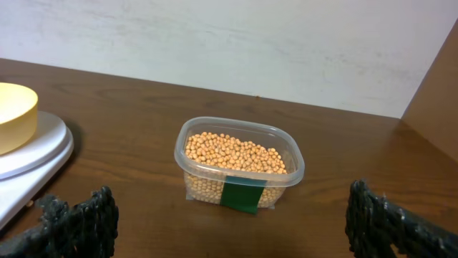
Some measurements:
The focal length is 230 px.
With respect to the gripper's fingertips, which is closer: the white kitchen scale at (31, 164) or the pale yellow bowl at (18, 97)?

white kitchen scale

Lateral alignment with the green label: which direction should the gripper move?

right

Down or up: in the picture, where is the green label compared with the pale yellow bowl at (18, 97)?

down

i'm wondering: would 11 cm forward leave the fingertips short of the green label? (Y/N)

Y

